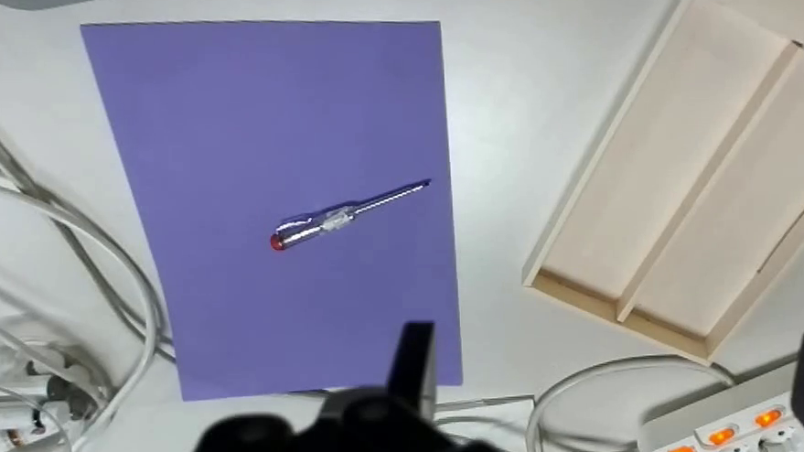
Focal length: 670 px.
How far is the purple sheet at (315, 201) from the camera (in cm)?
55.2
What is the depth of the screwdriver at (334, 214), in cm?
56.8
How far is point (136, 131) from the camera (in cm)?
51.6
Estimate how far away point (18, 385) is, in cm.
61.0
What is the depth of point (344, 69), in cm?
48.9
